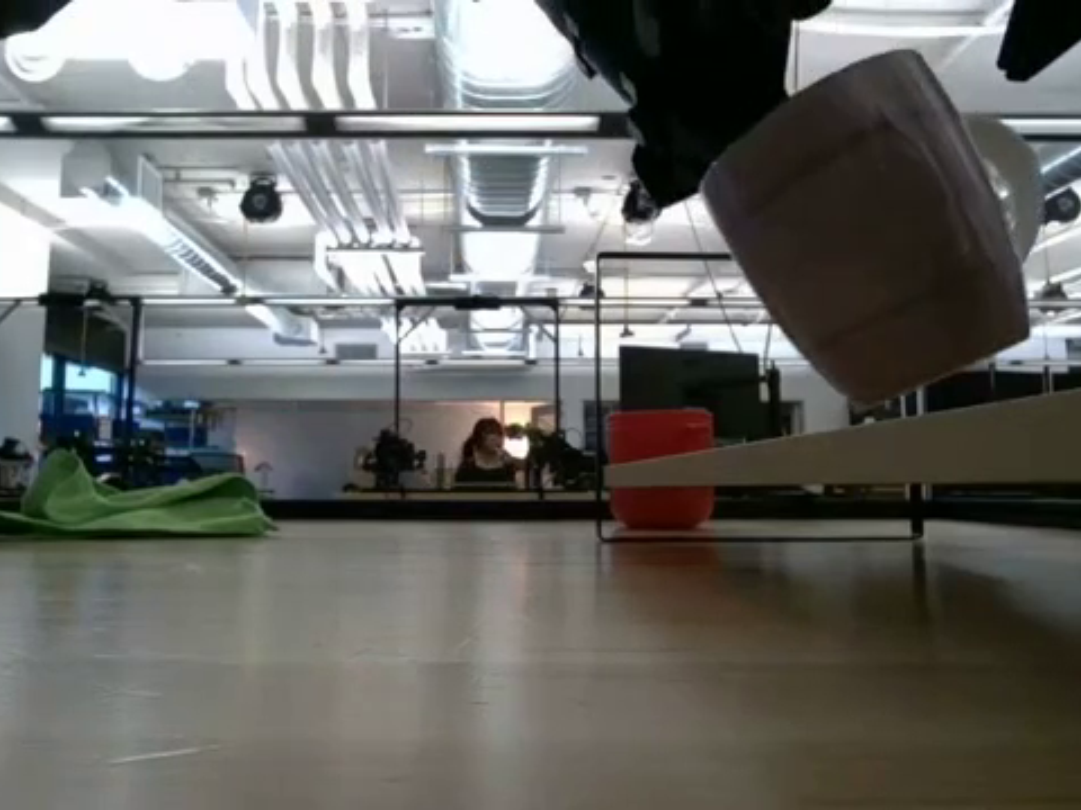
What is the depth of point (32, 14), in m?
0.405
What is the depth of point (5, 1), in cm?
38.9
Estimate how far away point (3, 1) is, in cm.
38.9
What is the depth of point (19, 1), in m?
0.394
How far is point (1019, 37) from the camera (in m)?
0.366
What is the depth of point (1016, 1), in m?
0.365
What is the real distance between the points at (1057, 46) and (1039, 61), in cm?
0.9
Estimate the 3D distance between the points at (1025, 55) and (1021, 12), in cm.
2.1
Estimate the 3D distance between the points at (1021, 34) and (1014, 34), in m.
0.003
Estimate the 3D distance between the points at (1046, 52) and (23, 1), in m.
0.535
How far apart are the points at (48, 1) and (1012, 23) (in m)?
0.508
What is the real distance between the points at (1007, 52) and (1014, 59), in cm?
0.5
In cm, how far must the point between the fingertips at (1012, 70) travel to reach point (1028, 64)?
0.8
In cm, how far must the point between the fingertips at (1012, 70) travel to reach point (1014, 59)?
1.0
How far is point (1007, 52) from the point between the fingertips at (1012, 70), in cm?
1.1
